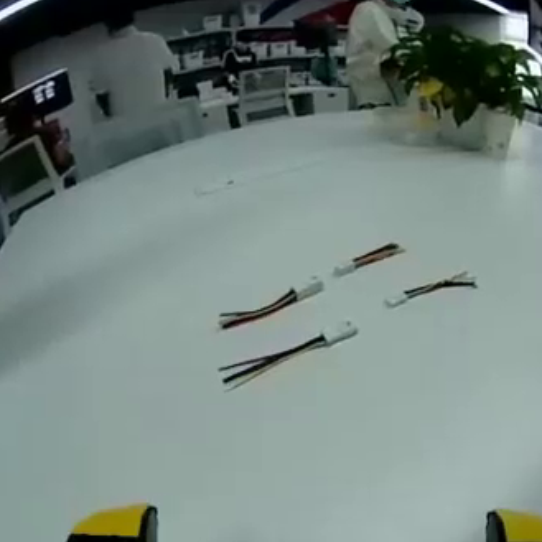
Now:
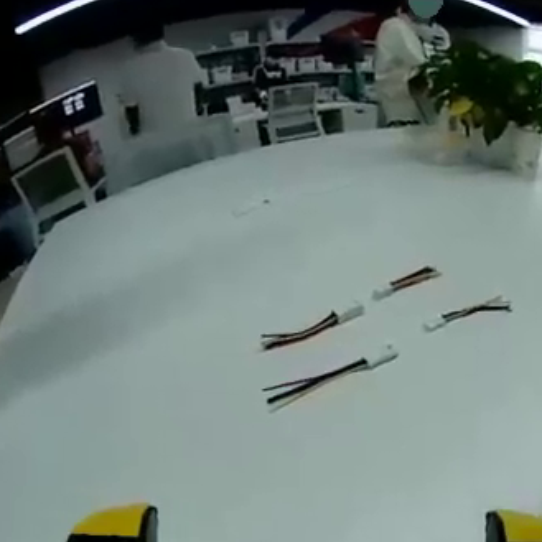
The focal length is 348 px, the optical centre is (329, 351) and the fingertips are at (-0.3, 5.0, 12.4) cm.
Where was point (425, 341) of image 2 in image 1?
[387, 317]
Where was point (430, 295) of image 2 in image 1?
[392, 271]
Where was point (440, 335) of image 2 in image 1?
[402, 311]
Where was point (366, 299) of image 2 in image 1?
[327, 276]
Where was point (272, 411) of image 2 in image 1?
[229, 390]
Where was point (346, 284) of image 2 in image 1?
[308, 262]
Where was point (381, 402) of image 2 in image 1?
[341, 380]
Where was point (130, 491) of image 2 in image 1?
[102, 481]
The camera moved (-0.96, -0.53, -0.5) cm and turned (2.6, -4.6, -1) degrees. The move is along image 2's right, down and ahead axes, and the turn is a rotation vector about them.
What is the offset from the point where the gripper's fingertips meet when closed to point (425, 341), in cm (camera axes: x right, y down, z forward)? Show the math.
Same point in image 1: (387, 317)
Lens distortion: small
Corrected for the turn = (387, 317) rotated by (-2.6, 4.6, 1) degrees = (416, 334)
Disparity in x = 416 - 425 = -9 px, too small to triangulate
Depth ≈ 27.0 cm
Right of the camera ≈ 7.7 cm
Down from the camera ≈ -0.7 cm
From the fingertips = (right, down, depth) - fingertips = (7.7, -0.7, 27.0) - (-0.3, 5.0, 12.4) = (8.0, -5.7, 14.6) cm
Between the fingers? no
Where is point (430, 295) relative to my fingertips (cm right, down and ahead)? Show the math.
Same point in image 1: (392, 271)
Lens distortion: small
Corrected for the turn = (392, 271) rotated by (-2.6, 4.6, 1) degrees = (422, 288)
Disparity in x = 422 - 430 = -8 px, too small to triangulate
Depth ≈ 31.3 cm
Right of the camera ≈ 9.5 cm
Down from the camera ≈ -5.2 cm
From the fingertips = (right, down, depth) - fingertips = (9.5, -5.2, 31.3) - (-0.3, 5.0, 12.4) = (9.8, -10.2, 18.9) cm
Between the fingers? no
